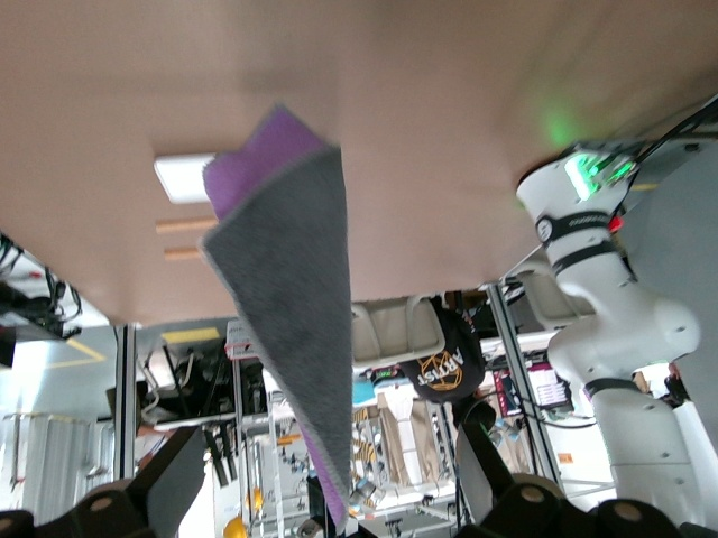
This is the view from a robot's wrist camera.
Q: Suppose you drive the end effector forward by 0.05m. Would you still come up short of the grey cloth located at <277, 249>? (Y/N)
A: Y
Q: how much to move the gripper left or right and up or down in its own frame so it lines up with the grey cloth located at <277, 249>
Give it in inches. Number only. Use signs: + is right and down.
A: [-1.4, -2.5]
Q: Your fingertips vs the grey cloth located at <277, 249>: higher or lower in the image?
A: lower
